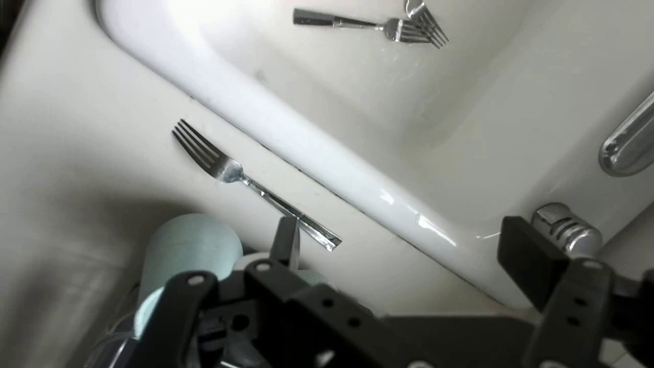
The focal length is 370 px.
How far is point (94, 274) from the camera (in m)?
0.406
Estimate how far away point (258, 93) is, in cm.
32.9
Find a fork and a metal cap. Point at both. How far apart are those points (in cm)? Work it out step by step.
Fork: pixel (225, 171), depth ~ 36.7 cm
Metal cap: pixel (567, 229), depth ~ 36.8 cm
Gap across the image ~ 34.0 cm
Depth gap = 36.8 - 36.7 = 0.1 cm
Total distance = sqrt(gap across the image**2 + depth gap**2) = sqrt(34.0**2 + 0.1**2) = 34.0 cm
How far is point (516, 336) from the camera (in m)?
0.088
